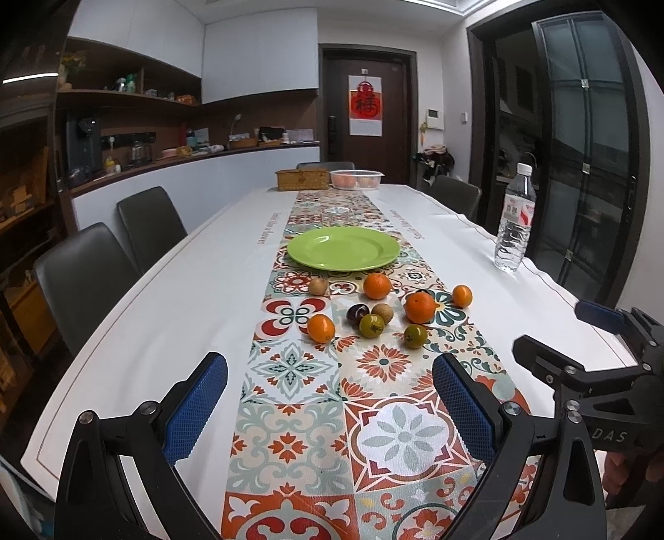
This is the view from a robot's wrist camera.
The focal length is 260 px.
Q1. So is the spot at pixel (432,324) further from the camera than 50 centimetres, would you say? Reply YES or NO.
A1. NO

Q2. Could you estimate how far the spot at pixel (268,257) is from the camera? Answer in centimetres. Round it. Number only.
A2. 51

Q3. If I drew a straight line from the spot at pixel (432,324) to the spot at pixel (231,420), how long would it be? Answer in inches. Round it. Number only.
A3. 10

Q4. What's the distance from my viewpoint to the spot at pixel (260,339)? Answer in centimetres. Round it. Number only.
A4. 29

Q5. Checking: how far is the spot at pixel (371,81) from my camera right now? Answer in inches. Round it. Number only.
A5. 82

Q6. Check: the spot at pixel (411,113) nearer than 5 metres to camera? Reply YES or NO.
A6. YES

